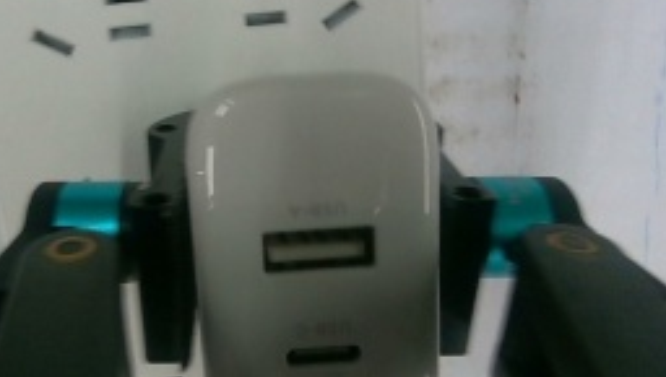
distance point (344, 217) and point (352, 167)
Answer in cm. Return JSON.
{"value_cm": 0.7}
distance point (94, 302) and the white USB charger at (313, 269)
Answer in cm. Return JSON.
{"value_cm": 3.2}
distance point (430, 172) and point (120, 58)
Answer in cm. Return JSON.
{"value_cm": 6.0}
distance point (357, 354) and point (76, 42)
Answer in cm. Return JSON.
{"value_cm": 7.3}
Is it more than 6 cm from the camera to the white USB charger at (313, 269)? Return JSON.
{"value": true}
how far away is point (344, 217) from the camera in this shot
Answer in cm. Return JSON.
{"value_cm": 8.2}
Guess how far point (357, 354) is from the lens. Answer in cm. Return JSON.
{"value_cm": 8.7}
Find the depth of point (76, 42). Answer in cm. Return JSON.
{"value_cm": 9.8}
